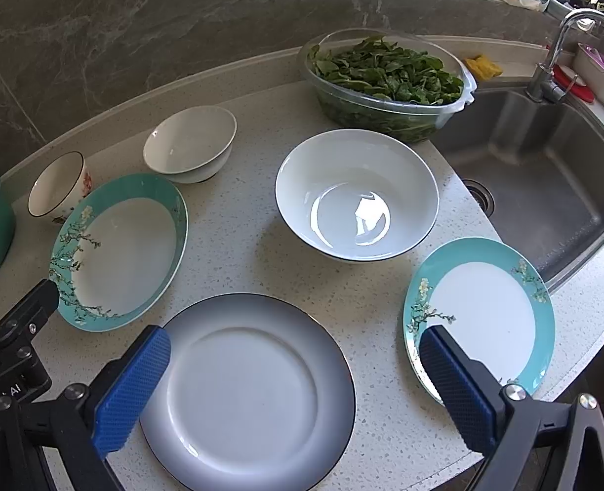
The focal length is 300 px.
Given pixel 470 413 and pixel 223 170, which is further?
pixel 223 170

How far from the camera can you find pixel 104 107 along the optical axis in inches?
14.29

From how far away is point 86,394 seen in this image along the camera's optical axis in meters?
0.063

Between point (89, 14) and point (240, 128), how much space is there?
294 millimetres

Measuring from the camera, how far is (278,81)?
1.519 ft

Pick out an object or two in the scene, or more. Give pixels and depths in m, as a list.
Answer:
- small white bowl (189, 143): 0.389 m
- counter (244, 245): 0.335 m
- small teal plate (481, 319): 0.286 m
- large white bowl (357, 195): 0.341 m
- grey-rimmed plate (249, 398): 0.245 m
- dark-rimmed patterned bowl (59, 185): 0.358 m

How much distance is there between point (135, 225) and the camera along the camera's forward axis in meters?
0.346

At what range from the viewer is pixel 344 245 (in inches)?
12.28

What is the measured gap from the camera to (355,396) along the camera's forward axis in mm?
237

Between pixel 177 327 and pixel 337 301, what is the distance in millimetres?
162

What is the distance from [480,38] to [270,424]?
87.4 cm

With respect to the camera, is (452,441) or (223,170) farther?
(223,170)

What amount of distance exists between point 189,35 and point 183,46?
0.020 metres

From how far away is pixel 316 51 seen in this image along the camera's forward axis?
39.3cm

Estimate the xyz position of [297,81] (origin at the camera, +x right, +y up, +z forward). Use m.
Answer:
(-0.006, 0.288, 0.476)

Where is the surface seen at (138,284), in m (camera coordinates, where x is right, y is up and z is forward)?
(-0.186, -0.046, 0.307)

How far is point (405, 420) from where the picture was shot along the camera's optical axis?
9.19 inches

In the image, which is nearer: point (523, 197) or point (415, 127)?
point (415, 127)
